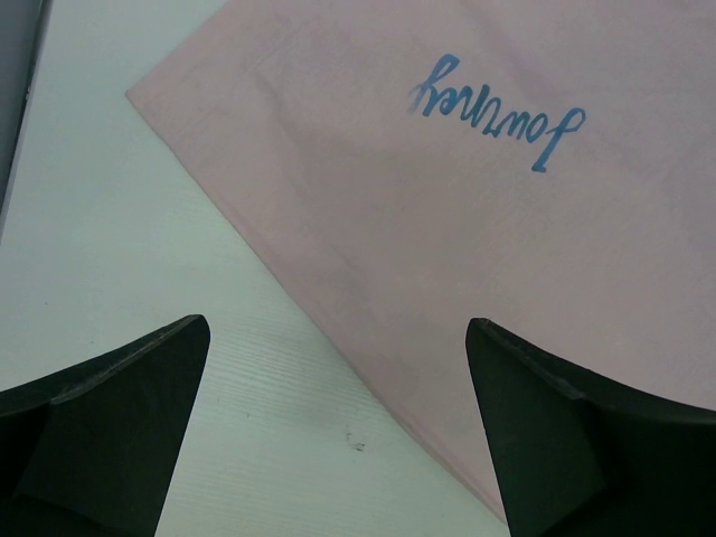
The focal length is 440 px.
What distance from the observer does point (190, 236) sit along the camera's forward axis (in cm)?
30.9

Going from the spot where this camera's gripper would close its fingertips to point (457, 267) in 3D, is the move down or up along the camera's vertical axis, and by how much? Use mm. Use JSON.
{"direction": "up", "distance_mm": 22}

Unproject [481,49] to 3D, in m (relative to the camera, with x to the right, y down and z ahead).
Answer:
(0.091, -0.160, 0.307)

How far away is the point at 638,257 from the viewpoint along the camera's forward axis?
313 mm

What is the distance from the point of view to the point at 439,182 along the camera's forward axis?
0.309 m

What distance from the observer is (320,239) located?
309 mm

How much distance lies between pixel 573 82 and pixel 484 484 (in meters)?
0.298

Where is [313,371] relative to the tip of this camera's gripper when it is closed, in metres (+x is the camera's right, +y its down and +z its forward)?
(-0.023, 0.052, 0.166)

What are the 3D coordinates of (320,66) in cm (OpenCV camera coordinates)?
(-2.3, -14.6, 30.5)

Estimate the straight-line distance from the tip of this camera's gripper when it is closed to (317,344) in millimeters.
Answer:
169

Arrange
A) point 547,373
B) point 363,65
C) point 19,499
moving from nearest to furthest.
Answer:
point 19,499, point 547,373, point 363,65

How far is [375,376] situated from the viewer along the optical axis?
1.032ft

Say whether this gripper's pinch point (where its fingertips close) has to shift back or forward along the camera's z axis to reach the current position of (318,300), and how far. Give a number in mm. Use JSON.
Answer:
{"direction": "forward", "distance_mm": 162}

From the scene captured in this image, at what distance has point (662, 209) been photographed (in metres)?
0.312

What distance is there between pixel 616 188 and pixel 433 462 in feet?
0.782

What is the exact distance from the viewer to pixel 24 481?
6.7 cm

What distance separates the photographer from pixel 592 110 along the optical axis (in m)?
0.309

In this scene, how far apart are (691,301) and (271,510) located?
34.4 centimetres

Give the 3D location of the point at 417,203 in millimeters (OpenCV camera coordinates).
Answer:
(46, -51, 309)

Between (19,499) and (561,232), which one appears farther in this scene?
(561,232)

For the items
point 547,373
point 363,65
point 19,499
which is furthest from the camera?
point 363,65

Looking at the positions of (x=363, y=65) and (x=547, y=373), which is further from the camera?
(x=363, y=65)

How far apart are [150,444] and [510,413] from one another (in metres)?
0.090

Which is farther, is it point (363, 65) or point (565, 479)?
point (363, 65)

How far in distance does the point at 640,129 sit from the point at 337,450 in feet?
1.044

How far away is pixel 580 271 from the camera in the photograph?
312 millimetres

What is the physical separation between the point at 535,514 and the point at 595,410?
0.124 feet
